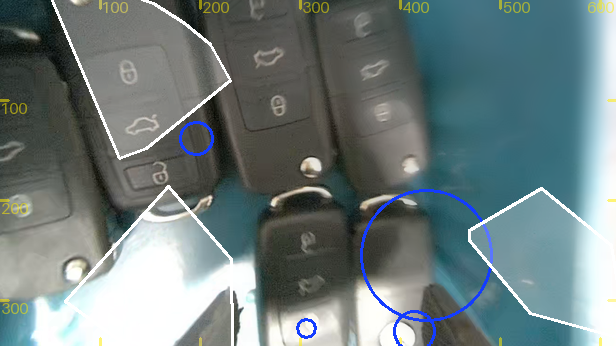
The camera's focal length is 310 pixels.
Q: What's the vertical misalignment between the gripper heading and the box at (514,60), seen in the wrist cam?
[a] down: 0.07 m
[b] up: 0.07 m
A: [b]
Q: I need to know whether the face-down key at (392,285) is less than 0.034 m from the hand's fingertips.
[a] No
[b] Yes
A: [b]
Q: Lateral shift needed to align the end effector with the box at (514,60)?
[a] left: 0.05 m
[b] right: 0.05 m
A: [b]
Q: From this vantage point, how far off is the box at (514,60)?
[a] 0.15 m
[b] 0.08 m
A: [b]
